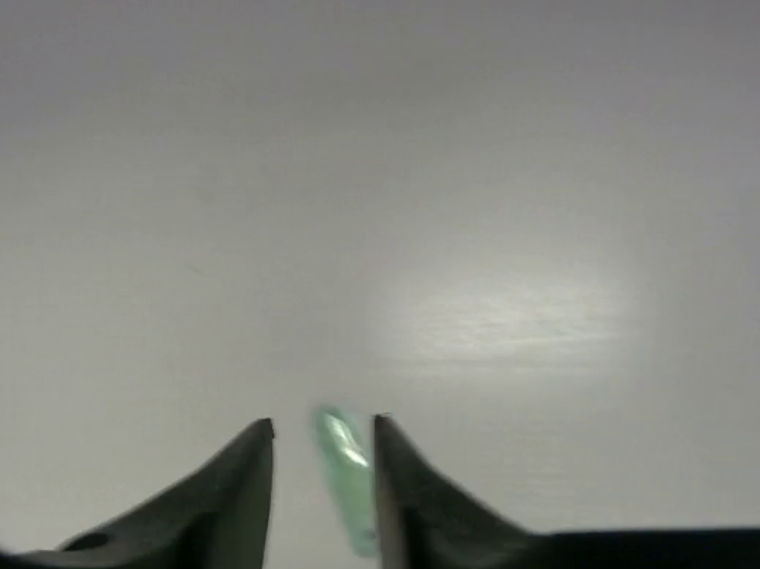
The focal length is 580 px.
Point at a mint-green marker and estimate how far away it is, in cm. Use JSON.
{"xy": [344, 452], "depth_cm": 33.1}
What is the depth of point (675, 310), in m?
0.32
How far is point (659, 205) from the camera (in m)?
0.33
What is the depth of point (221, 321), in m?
0.36
